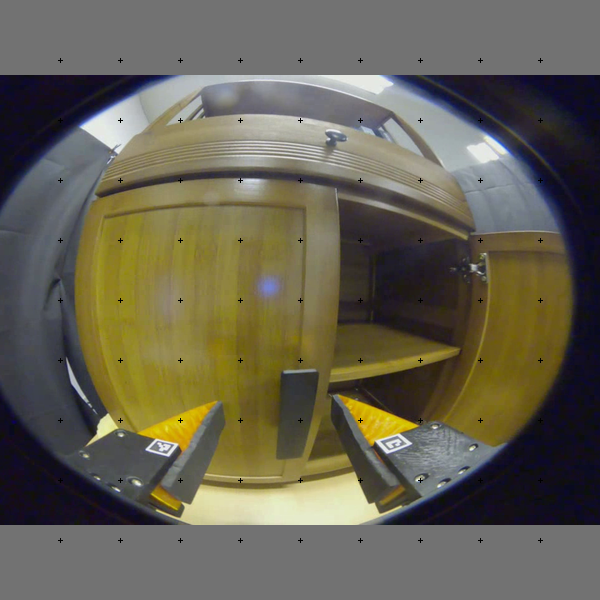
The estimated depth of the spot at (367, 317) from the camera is 63.9 centimetres.
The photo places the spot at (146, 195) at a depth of 13.2 centimetres.
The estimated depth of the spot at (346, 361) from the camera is 25.9 centimetres.
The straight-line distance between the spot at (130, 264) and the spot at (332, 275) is 20.2 centimetres.
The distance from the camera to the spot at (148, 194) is 13.3 centimetres.
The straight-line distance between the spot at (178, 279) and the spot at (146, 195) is 11.5 centimetres.
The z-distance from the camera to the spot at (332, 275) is 19.1 centimetres.
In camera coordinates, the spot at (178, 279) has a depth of 15.5 centimetres.
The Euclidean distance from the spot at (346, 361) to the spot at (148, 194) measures 33.5 centimetres.
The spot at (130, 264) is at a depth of 13.9 centimetres.
